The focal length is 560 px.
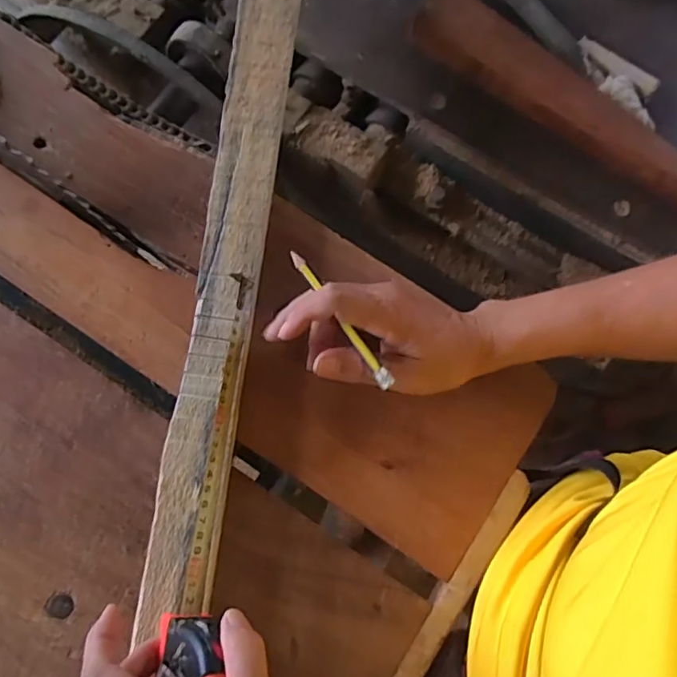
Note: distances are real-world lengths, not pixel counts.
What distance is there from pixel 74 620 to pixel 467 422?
306 millimetres

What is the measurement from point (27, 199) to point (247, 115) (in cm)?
18.5

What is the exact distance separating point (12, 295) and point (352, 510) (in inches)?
12.50

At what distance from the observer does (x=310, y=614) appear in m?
0.361

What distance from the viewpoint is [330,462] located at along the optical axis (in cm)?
39.9

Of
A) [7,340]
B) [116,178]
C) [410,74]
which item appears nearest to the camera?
[7,340]

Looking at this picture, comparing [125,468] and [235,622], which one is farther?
[125,468]

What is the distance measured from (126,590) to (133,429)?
11.1cm

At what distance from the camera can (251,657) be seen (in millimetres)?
276

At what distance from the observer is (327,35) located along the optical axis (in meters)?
0.593

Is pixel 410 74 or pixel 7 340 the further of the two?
pixel 410 74

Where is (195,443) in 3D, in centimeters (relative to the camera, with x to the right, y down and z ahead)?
(-9.8, 7.3, 37.5)

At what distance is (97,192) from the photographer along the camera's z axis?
0.453m

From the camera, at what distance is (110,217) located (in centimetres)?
44.5

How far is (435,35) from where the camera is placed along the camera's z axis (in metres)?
0.563

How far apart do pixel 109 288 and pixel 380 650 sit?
12.93 inches

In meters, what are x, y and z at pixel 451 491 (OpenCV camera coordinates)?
(0.079, 0.109, 0.390)

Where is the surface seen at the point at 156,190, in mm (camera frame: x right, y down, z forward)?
(-147, -116, 456)

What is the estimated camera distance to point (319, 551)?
0.381m

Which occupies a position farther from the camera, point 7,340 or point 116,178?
point 116,178

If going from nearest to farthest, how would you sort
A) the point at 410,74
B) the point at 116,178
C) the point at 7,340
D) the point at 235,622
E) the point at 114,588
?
the point at 235,622, the point at 114,588, the point at 7,340, the point at 116,178, the point at 410,74

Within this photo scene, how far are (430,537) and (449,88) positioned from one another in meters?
0.421

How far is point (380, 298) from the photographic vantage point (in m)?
0.352
